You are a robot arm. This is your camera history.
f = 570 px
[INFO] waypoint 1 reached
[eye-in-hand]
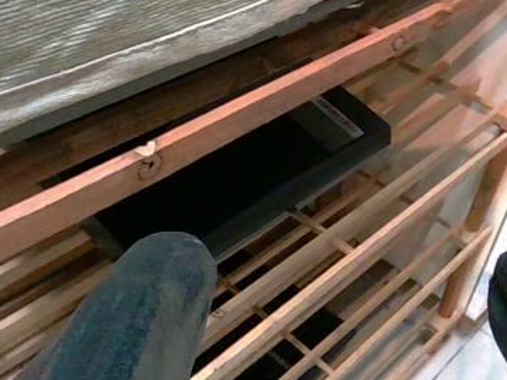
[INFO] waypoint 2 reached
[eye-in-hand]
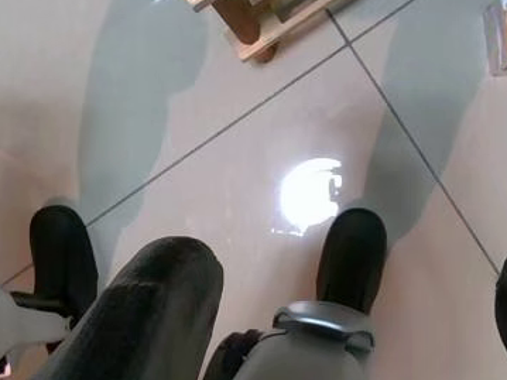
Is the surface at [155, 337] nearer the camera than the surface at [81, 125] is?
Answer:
yes
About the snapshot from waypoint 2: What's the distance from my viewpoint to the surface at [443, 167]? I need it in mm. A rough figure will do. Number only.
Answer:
613
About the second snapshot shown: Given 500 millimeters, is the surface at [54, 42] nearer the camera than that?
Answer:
no
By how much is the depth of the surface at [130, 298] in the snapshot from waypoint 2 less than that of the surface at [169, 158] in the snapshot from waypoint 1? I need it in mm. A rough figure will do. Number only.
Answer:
166
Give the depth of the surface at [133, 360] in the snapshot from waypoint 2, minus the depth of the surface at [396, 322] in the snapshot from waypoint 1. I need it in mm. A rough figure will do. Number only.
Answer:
-551
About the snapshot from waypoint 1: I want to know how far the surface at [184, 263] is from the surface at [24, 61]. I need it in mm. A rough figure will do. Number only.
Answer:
134
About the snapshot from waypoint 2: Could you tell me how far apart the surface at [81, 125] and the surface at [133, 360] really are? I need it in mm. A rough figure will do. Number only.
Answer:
668
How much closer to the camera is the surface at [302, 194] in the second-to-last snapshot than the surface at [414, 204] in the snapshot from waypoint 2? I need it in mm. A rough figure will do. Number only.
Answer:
168
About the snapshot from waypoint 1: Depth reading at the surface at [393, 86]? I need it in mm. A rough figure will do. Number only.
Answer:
604
